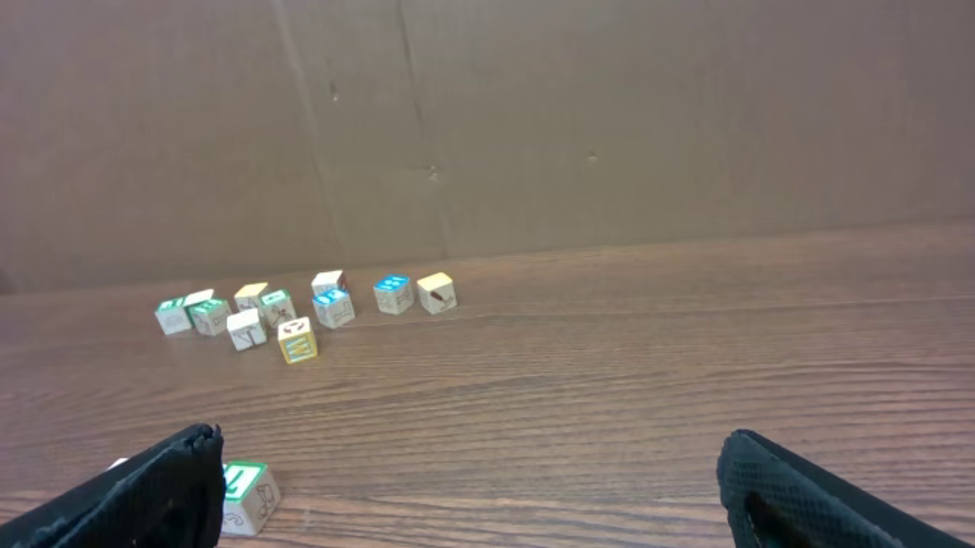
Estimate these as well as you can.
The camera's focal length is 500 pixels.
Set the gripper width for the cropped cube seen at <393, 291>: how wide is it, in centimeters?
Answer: 4.0 centimeters.
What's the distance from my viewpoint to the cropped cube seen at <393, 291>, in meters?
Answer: 0.530 meters.
